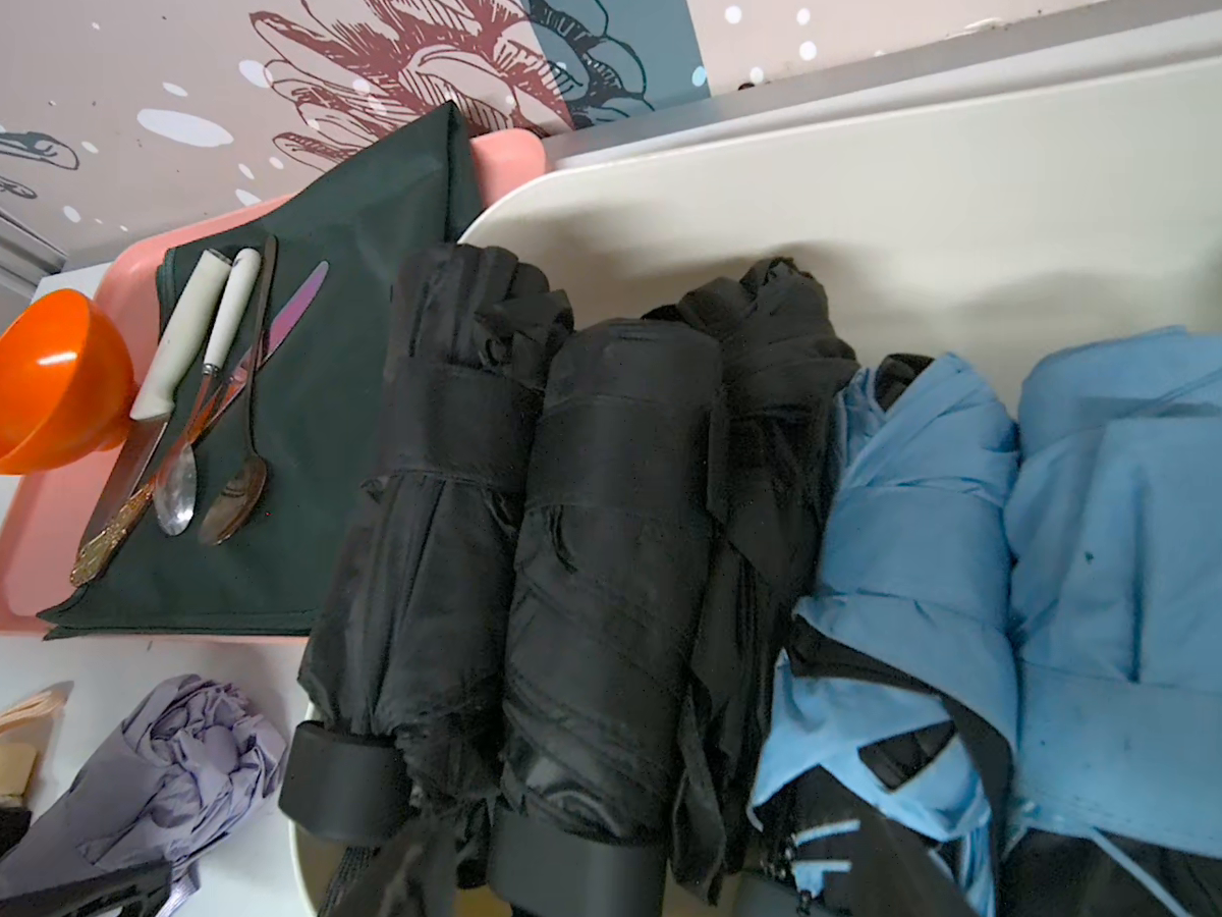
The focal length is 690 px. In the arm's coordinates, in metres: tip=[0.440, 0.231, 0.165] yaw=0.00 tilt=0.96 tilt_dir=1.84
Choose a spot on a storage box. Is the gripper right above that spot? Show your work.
Storage box: at (934, 173)
Where the gripper would land: (784, 836)
Error right in the image ≈ 0.067 m
Error up in the image ≈ 0.186 m
Image right, in the arm's axes = (cos(yaw), sin(yaw)) = (cos(0.00), sin(0.00)) = (1.000, 0.000)
Image up, in the arm's axes = (-sin(yaw), cos(yaw)) = (0.000, 1.000)
Move = error right × image right + error up × image up = 0.067 × (1.000, 0.000) + 0.186 × (0.000, 1.000) = (0.067, 0.186) m
New position = tip + move = (0.440, 0.231) + (0.067, 0.186) = (0.507, 0.417) m
Length of the move = √(0.067² + 0.186²) = 0.198 m
Lined up (within 0.02 m)? 0.198 ≥ 0.02, so no
